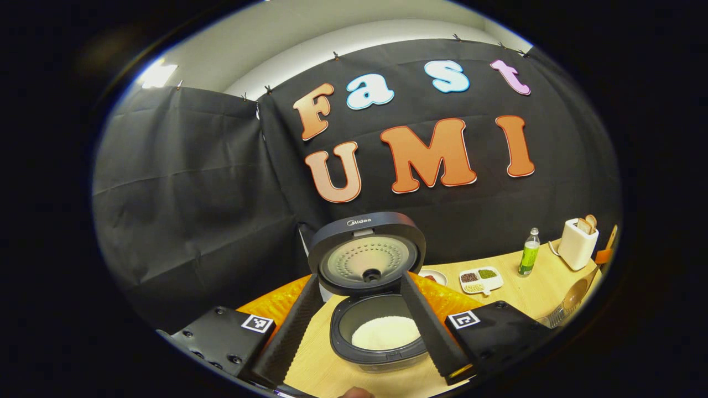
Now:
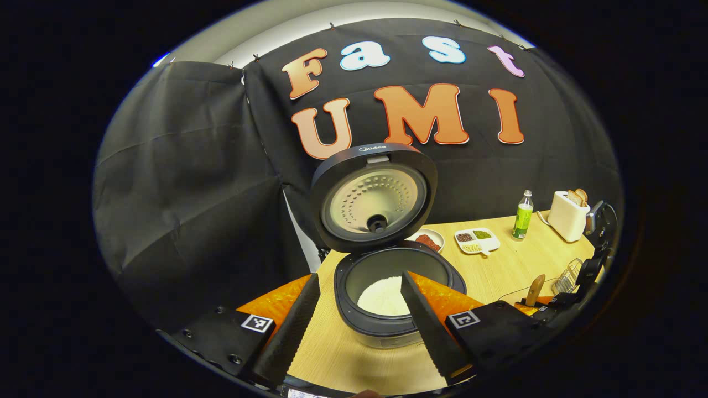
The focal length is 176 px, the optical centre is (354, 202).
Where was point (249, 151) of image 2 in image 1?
[267, 190]
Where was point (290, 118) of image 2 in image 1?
[303, 160]
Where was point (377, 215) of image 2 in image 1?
[372, 269]
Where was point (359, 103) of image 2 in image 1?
[367, 146]
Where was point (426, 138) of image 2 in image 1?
[433, 181]
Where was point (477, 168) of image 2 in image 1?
[484, 206]
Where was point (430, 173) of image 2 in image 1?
[417, 238]
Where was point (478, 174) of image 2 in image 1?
[486, 212]
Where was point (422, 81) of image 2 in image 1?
[427, 118]
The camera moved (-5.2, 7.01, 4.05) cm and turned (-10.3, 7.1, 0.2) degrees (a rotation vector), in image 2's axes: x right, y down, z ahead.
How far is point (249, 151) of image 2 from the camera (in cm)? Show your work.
In image 1: (267, 190)
Lens distortion: too large to triangulate
Depth by eye ~ 76.3 cm
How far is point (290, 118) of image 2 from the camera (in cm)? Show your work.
In image 1: (303, 160)
Lens distortion: too large to triangulate
Depth by eye ~ 78.2 cm
